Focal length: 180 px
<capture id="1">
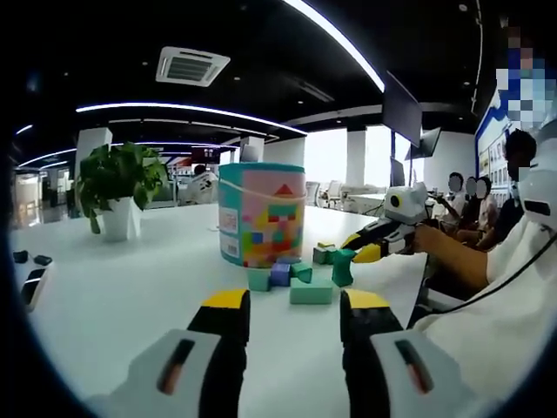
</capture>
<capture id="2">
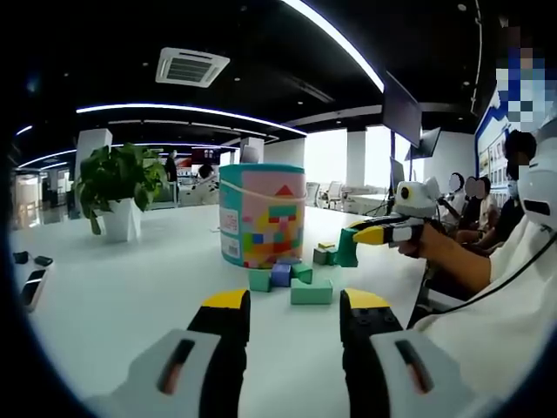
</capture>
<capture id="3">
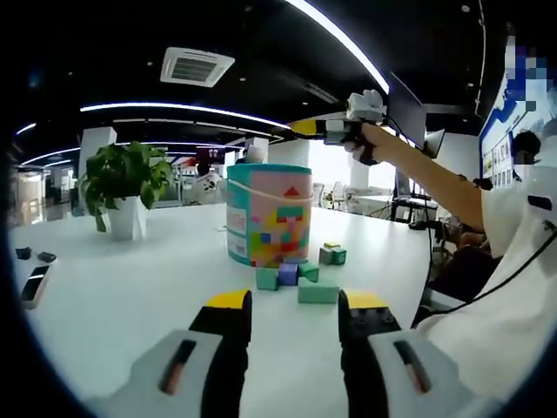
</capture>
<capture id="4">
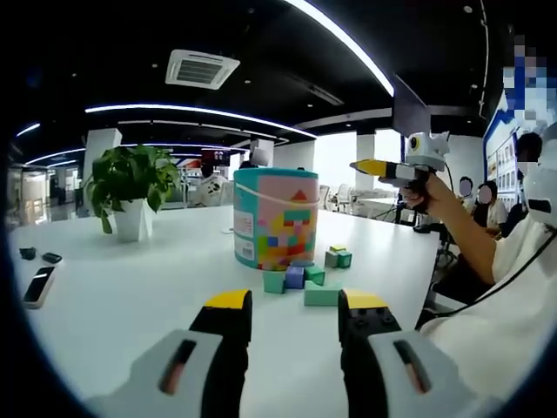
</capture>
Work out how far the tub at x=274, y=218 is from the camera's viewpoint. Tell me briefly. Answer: Depth: 1.1 feet.
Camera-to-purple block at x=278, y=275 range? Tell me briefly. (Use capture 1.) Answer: 0.9 feet, roughly.
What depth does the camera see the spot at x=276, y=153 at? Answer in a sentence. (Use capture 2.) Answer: It's roughly 20.5 feet from the lens.
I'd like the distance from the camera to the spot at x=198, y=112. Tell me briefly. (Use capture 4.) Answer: Close to 12.8 feet.
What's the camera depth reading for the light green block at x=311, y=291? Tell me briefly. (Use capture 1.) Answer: Close to 0.8 feet.
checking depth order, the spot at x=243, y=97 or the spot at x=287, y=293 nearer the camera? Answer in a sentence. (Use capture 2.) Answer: The spot at x=287, y=293 is in front.
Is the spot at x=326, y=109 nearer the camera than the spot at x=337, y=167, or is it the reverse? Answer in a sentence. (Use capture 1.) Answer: It's the spot at x=326, y=109.
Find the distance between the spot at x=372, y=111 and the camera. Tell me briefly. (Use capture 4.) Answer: Roughly 12.7 feet.
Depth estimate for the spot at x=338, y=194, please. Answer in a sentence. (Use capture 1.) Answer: Its depth is about 15.1 feet.
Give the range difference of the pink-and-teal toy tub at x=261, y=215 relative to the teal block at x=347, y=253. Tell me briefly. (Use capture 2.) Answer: Around 0.2 feet, I think.
